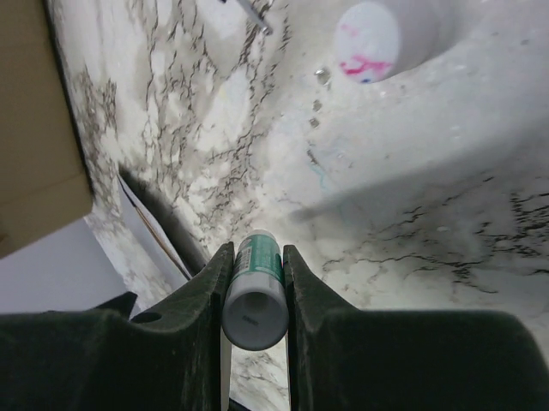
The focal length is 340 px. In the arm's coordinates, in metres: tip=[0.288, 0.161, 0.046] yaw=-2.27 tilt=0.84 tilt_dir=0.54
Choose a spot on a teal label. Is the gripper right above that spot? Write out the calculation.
Teal label: pixel (258, 256)
Going straight down, the gripper lands at: (311, 221)
Gap right in the picture: about 0.015 m, after correcting for the viewing angle (in raw pixels, the point is left of the landing spot)
Gap up in the picture: about 0.018 m, after correcting for the viewing angle (in raw pixels, the point is below the landing spot)
Picture right, in the arm's axes = (cos(yaw), sin(yaw)) = (cos(-2.27), sin(-2.27)) = (-0.644, -0.765)
Picture up, in the arm's axes = (-sin(yaw), cos(yaw)) = (0.765, -0.644)
Move = gap right * picture right + gap up * picture up = 0.015 * (-0.644, -0.765) + 0.018 * (0.765, -0.644) = (0.004, -0.023) m
Goal = tip + move = (0.288, 0.161) + (0.004, -0.023) = (0.292, 0.138) m
Distance to move = sqrt(0.004^2 + (-0.023)^2) = 0.023 m
Lined up (within 0.02 m)? 0.023 >= 0.02, so no
